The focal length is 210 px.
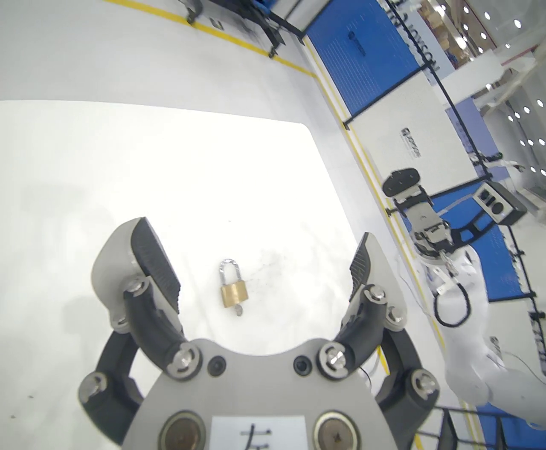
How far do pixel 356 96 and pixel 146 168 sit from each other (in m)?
3.401

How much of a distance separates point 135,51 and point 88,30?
0.273 meters

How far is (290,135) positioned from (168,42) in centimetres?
153.9

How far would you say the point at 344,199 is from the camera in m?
2.388

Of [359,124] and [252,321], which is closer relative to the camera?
[252,321]

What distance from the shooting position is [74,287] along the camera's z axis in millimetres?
228

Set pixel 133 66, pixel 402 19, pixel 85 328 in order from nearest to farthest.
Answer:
pixel 85 328
pixel 133 66
pixel 402 19

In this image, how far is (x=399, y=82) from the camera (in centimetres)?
244.1

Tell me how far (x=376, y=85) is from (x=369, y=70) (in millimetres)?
227

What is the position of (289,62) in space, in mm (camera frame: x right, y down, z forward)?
(308, -2099, 2537)

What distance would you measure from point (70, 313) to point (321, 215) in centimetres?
56.6

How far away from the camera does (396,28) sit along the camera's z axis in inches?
87.28

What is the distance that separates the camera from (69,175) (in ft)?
0.832

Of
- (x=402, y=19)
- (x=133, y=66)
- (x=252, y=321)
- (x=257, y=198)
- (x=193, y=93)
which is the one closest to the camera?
(x=252, y=321)

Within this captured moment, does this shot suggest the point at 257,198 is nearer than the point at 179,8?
Yes

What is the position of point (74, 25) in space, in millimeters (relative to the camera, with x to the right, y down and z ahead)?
(-1109, -1162, 1010)

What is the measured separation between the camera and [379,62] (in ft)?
8.164

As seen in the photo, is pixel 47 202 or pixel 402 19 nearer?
pixel 47 202

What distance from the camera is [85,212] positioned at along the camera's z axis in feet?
0.835

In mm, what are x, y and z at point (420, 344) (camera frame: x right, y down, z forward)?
(1981, 1527, 2480)

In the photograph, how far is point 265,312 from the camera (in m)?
0.383

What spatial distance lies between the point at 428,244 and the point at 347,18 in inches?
142.02

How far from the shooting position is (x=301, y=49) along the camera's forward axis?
9.675 ft
